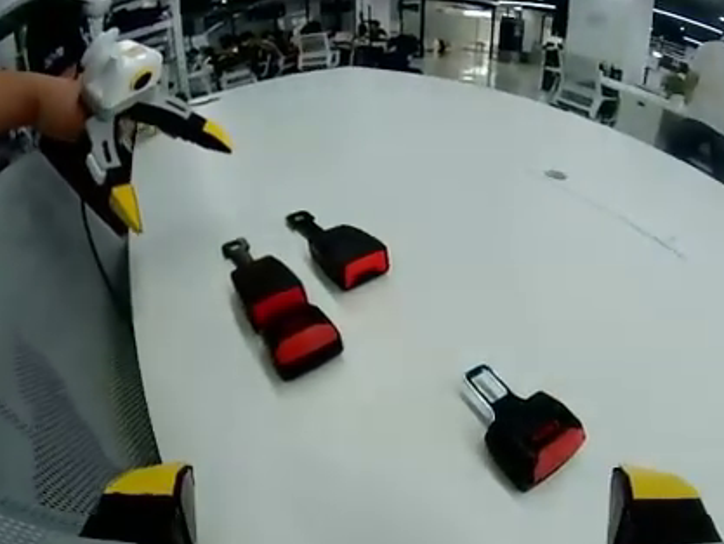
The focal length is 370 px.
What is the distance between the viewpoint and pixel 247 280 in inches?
12.24

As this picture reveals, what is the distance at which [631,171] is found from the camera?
2.203 feet

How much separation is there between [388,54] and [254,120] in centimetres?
425.5

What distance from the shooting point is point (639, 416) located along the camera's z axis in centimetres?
20.8

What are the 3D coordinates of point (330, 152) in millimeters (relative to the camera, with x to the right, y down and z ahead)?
(-59, -223, 659)

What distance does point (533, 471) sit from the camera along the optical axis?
0.173 meters

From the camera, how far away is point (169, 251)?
43.1 cm

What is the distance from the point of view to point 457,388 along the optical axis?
0.815ft

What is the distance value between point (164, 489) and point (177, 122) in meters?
0.395

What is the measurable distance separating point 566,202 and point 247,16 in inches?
226.59

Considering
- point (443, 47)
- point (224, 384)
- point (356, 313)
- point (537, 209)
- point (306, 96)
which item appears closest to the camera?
point (224, 384)

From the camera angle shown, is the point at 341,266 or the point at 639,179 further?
the point at 639,179

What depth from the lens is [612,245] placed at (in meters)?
0.408

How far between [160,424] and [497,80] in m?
4.929

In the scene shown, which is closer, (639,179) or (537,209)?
(537,209)

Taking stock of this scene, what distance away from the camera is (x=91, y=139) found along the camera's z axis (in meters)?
0.288

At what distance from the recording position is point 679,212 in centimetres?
52.5

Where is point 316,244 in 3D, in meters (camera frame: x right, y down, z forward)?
(-0.045, -0.028, 0.363)

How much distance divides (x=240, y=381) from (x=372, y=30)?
5.377 metres

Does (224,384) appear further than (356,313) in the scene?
No

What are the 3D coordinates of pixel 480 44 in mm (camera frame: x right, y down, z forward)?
(1731, -3607, 4750)

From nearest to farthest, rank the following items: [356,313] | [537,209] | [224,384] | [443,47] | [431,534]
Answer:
[431,534], [224,384], [356,313], [537,209], [443,47]

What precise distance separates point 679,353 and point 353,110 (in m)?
0.922
